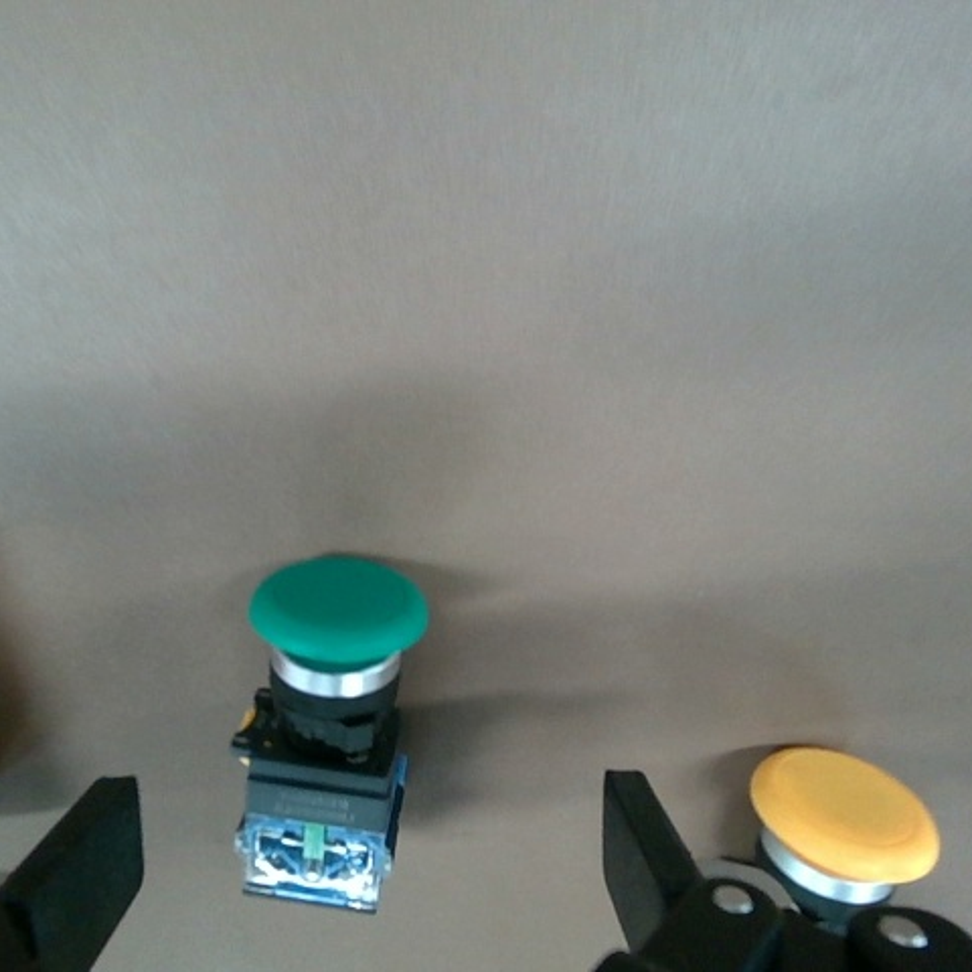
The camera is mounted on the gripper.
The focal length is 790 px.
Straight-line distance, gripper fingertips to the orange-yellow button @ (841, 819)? The distance separating the orange-yellow button @ (841, 819) from the fingertips is 10.2 centimetres.
